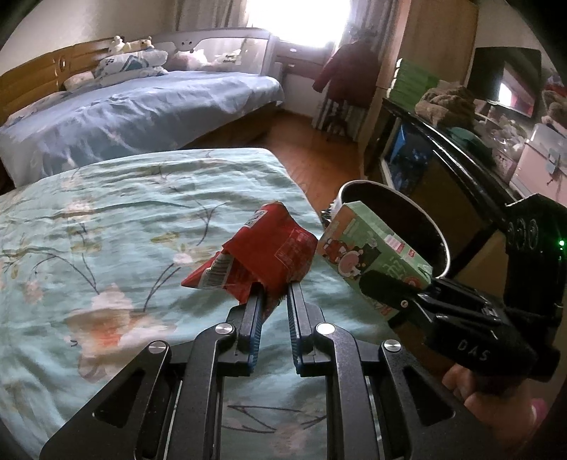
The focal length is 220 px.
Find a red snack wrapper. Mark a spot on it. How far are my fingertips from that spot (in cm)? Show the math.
Where the fingertips would meet: pixel (273, 290), depth ~ 13.1 cm
Red snack wrapper: pixel (270, 251), depth ~ 11.7 cm
Forward = object depth - fingertip depth = 11.7 - 13.1 = -1.4 cm
Right of the fingertips ~ -0.2 cm
Down from the fingertips ~ -2.5 cm
Straight-line distance = sqrt(forward**2 + right**2 + down**2) = sqrt((-1.4)**2 + (-0.2)**2 + (-2.5)**2) = 2.9 cm
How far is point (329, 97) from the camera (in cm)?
187.7
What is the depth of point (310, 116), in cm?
235.9
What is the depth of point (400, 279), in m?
0.14
